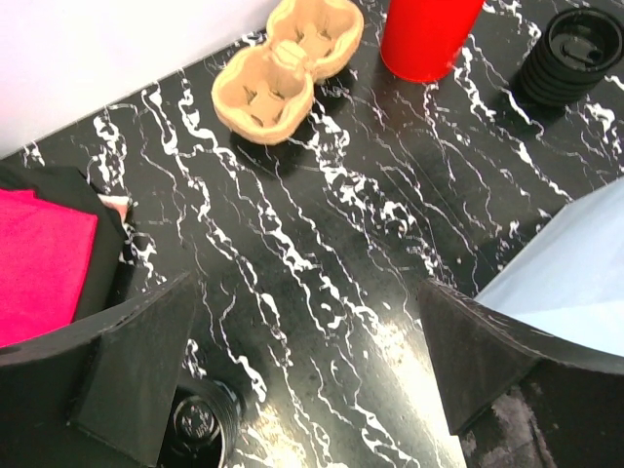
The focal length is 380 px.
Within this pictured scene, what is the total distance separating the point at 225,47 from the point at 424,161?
31.6 centimetres

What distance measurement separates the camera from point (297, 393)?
1.353ft

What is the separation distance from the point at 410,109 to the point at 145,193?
0.36 meters

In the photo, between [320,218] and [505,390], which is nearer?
[505,390]

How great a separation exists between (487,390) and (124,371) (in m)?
0.09

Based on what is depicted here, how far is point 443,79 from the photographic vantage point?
51.2 cm

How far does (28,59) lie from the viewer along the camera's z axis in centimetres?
39.8

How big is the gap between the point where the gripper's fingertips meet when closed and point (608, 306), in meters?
0.17

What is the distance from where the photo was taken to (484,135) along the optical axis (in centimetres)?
49.1

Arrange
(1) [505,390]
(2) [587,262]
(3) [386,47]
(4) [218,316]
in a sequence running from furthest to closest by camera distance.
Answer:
(3) [386,47] > (4) [218,316] > (2) [587,262] > (1) [505,390]

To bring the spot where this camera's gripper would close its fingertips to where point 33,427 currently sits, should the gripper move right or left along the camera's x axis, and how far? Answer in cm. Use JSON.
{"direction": "left", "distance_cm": 4.5}

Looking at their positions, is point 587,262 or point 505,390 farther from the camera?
point 587,262

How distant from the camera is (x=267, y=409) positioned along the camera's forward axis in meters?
0.41

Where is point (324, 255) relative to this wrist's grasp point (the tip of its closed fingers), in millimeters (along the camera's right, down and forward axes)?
(15, 2, 302)

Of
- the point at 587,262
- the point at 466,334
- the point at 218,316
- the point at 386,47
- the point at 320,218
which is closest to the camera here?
the point at 466,334

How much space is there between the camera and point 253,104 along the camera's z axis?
1.553 feet

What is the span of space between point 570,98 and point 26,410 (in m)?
0.58

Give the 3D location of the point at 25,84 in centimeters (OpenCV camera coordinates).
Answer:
(-32.0, -17.0, 41.8)

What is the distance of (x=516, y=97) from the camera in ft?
1.66

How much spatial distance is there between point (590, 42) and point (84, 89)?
618 mm

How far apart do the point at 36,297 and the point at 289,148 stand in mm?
329

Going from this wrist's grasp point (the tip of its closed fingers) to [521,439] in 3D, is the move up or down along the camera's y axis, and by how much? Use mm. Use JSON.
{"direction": "down", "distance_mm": 23}

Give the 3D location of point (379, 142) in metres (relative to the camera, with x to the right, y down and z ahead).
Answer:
(0.085, -0.122, 0.488)

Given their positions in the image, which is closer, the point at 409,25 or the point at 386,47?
the point at 409,25

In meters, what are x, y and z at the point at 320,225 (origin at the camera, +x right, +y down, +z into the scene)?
(0.008, -0.014, 0.460)

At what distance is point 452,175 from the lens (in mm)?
476

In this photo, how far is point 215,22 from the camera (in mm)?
485
